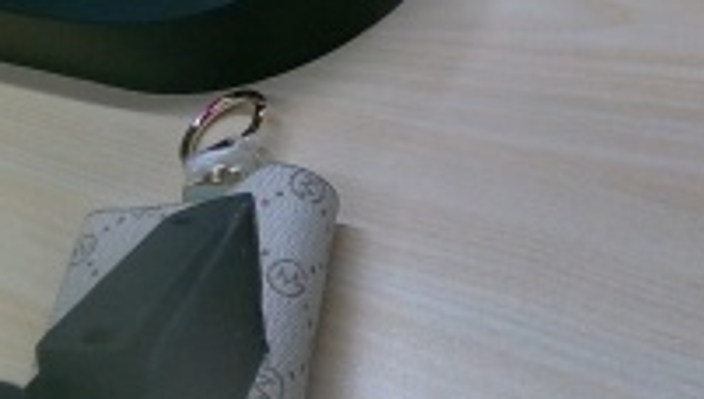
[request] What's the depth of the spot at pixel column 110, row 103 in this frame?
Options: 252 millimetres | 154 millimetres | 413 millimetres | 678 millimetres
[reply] 252 millimetres
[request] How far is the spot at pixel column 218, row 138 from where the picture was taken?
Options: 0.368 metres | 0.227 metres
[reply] 0.227 metres
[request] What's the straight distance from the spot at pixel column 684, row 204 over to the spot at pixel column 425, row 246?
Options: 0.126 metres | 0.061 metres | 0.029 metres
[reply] 0.061 metres
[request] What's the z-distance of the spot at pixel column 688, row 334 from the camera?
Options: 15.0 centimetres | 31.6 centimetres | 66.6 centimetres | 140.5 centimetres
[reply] 15.0 centimetres
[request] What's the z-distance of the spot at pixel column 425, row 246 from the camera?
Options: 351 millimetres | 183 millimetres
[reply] 183 millimetres
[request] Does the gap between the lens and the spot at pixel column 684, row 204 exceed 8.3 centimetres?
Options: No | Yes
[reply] Yes
